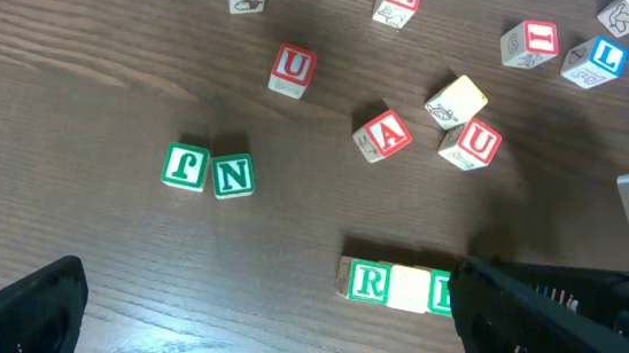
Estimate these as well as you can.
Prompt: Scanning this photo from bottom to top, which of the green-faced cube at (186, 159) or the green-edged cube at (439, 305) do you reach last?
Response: the green-faced cube

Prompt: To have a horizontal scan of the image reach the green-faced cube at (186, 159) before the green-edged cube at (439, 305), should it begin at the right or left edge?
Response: left

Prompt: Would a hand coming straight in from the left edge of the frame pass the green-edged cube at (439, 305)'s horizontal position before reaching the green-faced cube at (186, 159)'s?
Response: no

